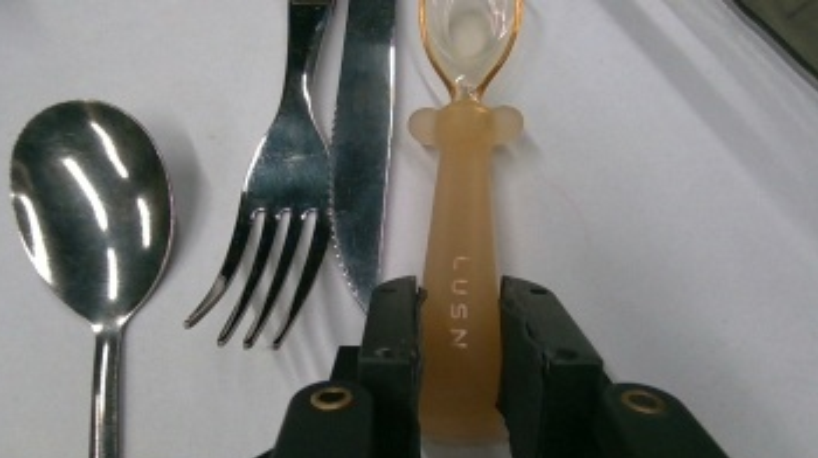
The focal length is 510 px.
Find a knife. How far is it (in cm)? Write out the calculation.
Position in the image: (363, 110)
Opposite edges: (332, 152), (388, 154)
Span in the image = √((388 - 332)² + (154 - 152)²) = 56 px
Real span ≈ 1.4 cm
Depth = focal length · real span / span in the image = 510 · 1.4 / 56 = 12.8 cm
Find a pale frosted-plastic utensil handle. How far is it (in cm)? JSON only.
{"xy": [463, 129], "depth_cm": 12.0}
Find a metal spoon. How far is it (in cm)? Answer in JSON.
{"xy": [92, 195], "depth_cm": 11.5}
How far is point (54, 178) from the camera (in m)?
0.11
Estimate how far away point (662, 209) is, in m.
0.12
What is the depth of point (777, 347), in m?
0.11
